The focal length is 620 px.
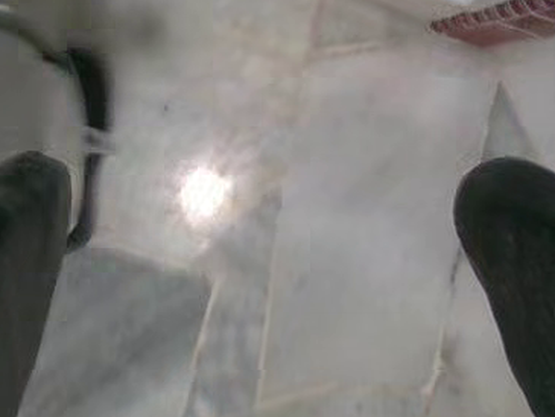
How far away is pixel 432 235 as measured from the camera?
696mm

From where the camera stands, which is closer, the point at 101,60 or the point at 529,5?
the point at 529,5

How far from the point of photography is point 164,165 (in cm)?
62.2

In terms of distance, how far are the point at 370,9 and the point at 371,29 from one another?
21mm

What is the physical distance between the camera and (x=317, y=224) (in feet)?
2.19

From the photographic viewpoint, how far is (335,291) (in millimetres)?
681

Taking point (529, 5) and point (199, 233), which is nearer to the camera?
point (529, 5)

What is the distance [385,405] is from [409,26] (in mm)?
414

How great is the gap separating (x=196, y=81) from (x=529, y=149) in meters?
0.38

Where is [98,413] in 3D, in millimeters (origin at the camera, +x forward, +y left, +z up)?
(646, 188, -212)

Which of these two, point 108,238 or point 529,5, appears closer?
point 529,5

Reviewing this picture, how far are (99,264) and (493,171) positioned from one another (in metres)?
0.57

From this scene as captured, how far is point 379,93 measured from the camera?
2.155ft

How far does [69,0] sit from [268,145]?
25.0cm

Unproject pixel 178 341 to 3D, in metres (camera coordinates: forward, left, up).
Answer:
(0.653, 0.105, -0.138)

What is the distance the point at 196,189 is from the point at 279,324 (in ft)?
0.56

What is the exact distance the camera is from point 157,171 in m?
0.62

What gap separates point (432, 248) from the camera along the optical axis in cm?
69.8

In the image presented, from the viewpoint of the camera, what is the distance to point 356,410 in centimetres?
70.8

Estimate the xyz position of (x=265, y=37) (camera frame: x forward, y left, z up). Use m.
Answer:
(0.622, 0.012, 0.177)

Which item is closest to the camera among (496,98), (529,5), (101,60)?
(529,5)

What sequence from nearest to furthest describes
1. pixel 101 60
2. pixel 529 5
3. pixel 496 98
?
pixel 529 5 → pixel 101 60 → pixel 496 98

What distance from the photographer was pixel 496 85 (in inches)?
26.85
